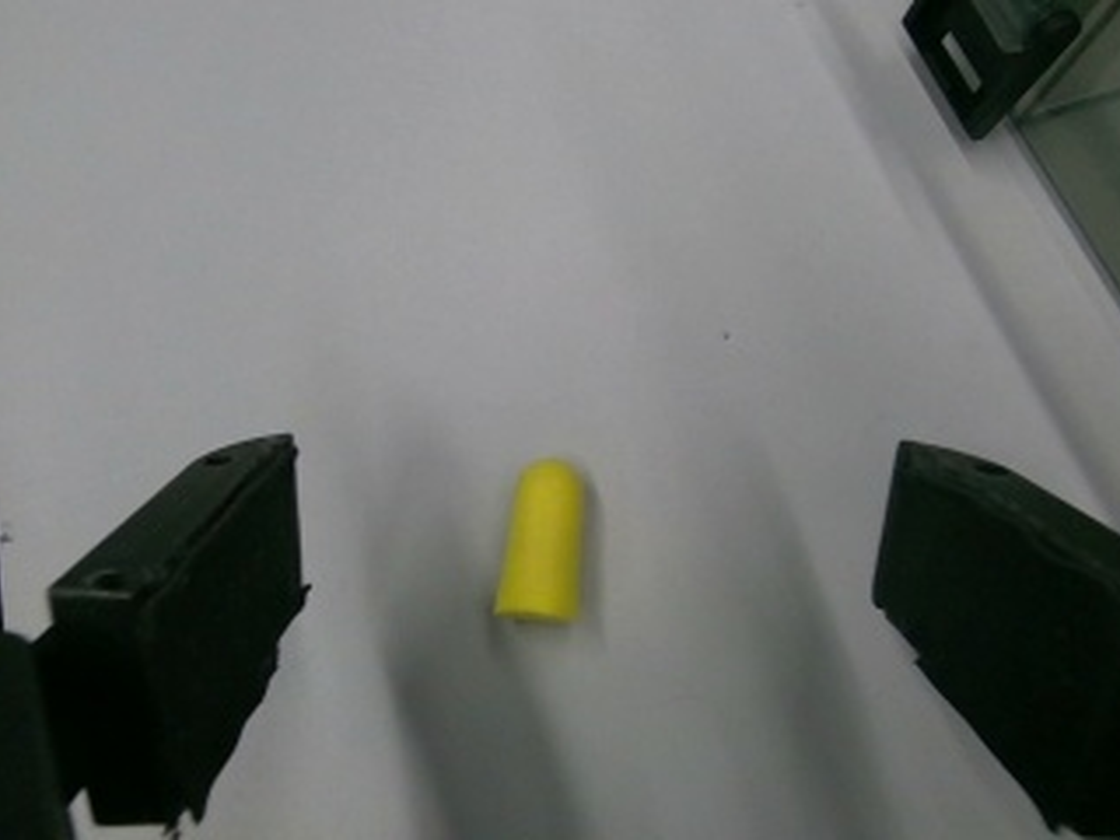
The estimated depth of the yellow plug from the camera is 11 cm.
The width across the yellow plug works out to 1 cm.
